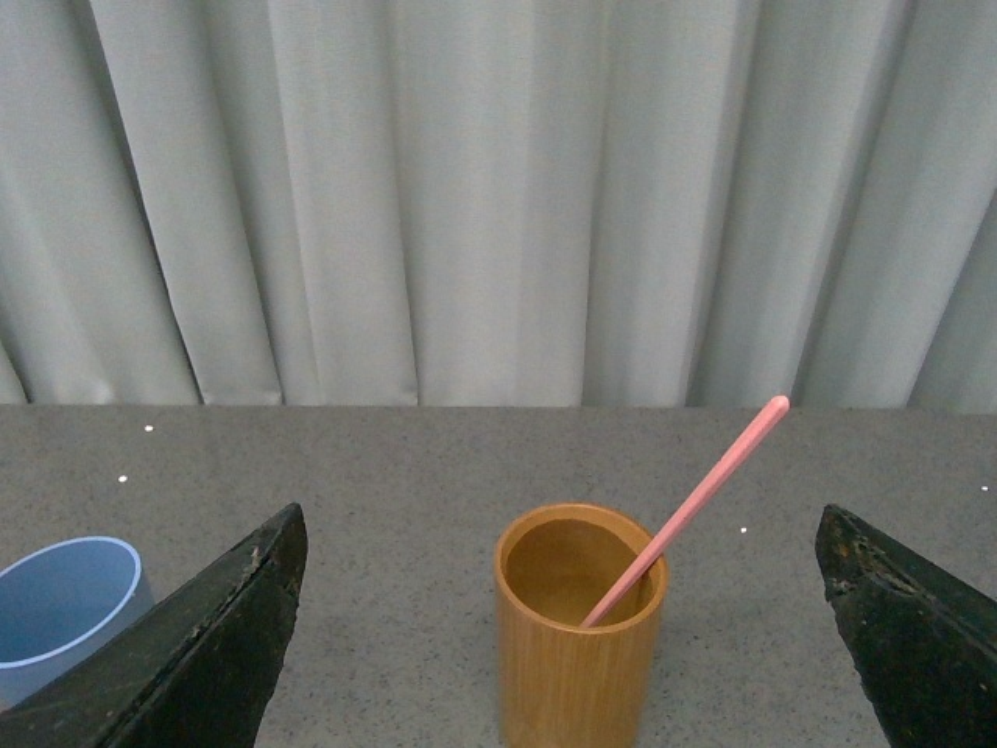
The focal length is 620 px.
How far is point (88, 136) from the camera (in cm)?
51.2
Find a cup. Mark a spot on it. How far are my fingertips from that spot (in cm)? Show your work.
Where the fingertips would meet: at (547, 521), depth ≈ 10.0 cm
Cup: at (572, 681), depth ≈ 28.4 cm
Forward = object depth − fingertip depth = 28.4 − 10.0 = 18.4 cm
Right of the fingertips ≈ 2.6 cm
Down from the fingertips ≈ 11.6 cm
Total distance = √(forward² + right² + down²) = √(18.4² + 2.6² + 11.6²) = 21.9 cm
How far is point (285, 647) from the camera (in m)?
0.092
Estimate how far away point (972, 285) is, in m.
0.609
